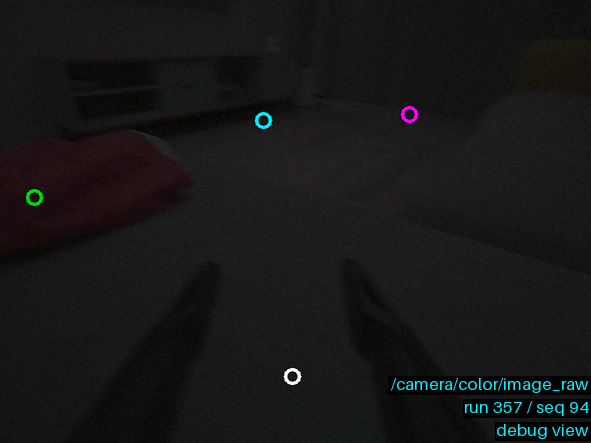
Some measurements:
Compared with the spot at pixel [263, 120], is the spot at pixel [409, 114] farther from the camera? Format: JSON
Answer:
{"result": true}
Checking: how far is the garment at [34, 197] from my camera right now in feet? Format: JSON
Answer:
{"result_ft": 0.8}
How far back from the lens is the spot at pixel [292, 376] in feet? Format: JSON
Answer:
{"result_ft": 0.5}
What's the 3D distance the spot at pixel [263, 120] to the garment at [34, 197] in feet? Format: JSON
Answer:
{"result_ft": 8.4}
